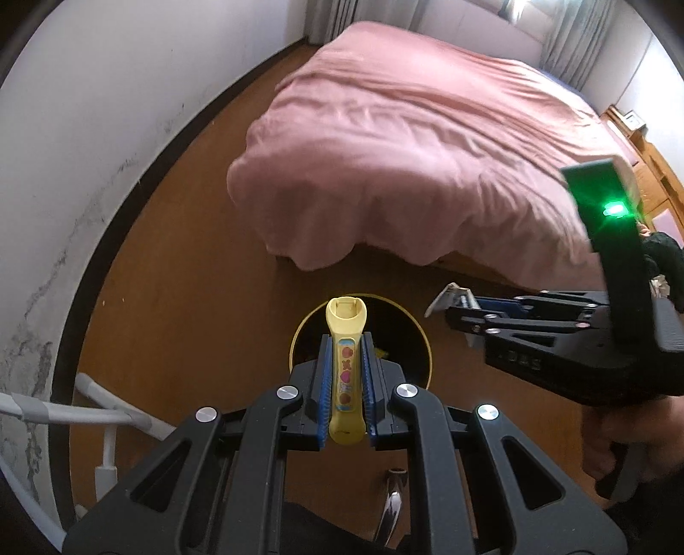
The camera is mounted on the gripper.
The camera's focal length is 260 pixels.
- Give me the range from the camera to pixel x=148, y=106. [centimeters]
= 58.5
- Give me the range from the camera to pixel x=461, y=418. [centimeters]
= 7.1
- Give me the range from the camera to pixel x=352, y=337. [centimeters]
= 12.6
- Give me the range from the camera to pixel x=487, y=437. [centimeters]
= 5.4
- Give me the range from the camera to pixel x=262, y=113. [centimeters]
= 111.7
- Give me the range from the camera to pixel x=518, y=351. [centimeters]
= 9.6
